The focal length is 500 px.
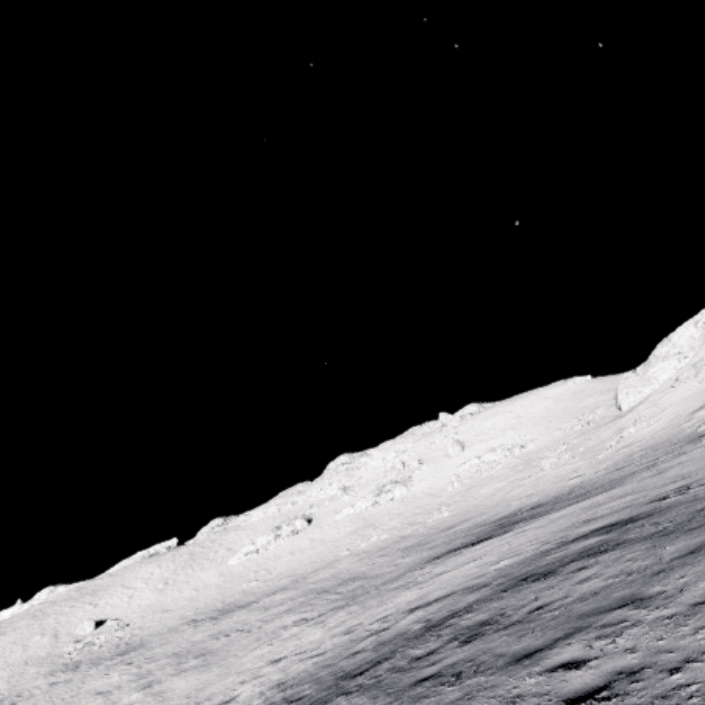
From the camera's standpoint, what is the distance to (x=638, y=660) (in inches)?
202

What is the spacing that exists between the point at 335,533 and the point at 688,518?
57068 millimetres

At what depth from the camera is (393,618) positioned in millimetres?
17692

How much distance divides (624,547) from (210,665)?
29776 mm

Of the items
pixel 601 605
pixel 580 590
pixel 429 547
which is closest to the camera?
pixel 601 605

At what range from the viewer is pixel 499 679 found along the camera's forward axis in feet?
20.6

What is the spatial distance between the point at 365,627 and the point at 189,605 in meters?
46.6

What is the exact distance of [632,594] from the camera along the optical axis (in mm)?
7446

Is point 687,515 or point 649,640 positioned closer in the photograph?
point 649,640

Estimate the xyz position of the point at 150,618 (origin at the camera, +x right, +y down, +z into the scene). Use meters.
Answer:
(-23.70, 31.57, 55.76)

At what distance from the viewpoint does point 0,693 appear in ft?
151

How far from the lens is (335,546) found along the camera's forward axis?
59.4 metres

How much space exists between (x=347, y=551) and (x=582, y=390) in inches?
1703

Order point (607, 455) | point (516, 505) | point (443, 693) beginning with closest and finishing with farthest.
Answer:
point (443, 693), point (516, 505), point (607, 455)

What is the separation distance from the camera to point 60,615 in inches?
2457

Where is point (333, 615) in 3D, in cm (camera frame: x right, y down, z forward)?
(-107, 1528, 2724)

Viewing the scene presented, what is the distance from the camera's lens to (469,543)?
99.4 ft

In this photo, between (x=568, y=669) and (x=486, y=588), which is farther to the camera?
(x=486, y=588)

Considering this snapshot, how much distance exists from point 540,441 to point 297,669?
50.3 meters

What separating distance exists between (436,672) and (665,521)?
767 cm

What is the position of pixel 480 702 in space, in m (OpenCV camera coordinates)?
(1.59, 4.35, 5.70)

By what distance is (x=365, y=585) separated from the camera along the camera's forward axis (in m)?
32.8

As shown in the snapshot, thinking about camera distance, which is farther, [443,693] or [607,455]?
[607,455]
